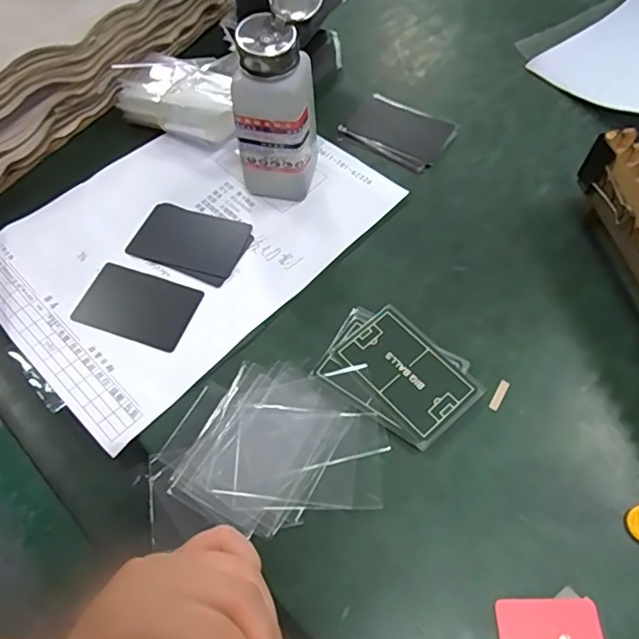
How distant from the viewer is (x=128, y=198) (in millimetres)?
426

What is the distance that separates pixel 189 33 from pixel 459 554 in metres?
0.524

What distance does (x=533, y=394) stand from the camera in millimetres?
336

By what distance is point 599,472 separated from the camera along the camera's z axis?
0.311 meters

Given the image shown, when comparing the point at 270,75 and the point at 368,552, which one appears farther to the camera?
the point at 270,75

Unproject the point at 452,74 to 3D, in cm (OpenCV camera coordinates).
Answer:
(12.7, -23.4, 49.1)

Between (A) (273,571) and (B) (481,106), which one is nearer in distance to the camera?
(A) (273,571)

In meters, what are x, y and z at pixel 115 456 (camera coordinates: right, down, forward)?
(-0.131, 0.088, 0.329)

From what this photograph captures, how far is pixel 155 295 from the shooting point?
0.383 metres

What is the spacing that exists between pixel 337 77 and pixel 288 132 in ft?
0.596

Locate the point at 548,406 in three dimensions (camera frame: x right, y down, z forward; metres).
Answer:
(0.148, 0.056, 0.332)

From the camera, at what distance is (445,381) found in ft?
1.101

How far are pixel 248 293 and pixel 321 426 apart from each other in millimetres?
117

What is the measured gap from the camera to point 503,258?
1.274 feet

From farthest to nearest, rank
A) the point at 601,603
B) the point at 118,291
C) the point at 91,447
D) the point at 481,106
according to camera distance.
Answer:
the point at 481,106 → the point at 118,291 → the point at 91,447 → the point at 601,603

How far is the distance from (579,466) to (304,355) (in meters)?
0.185

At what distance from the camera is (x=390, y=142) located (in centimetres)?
45.7

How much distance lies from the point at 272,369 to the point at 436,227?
17.1cm

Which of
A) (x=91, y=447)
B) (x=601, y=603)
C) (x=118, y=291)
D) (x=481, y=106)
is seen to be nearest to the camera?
(x=601, y=603)

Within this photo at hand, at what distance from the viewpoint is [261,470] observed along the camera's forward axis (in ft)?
1.038

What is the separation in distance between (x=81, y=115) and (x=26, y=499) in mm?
890

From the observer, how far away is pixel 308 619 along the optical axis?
0.922 ft
